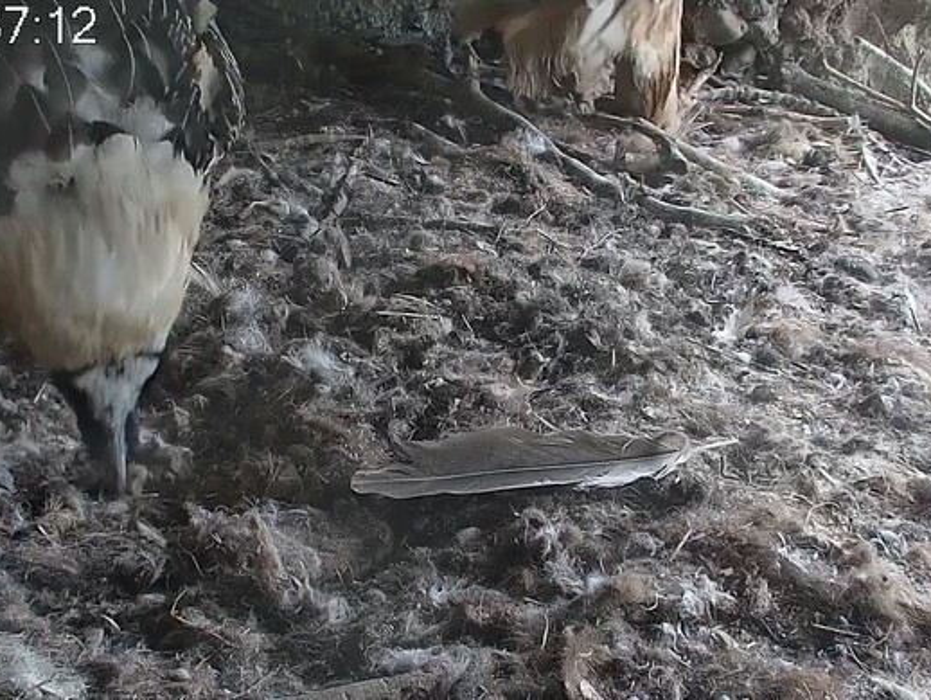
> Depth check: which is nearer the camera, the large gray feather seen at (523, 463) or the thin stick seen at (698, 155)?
The closer one is the large gray feather.
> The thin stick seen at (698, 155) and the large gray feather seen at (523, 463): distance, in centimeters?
Looks like 69.6 centimeters.
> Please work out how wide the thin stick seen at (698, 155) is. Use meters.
It's about 0.016 meters across.
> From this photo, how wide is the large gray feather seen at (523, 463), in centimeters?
I'd put it at 4.6 centimeters.
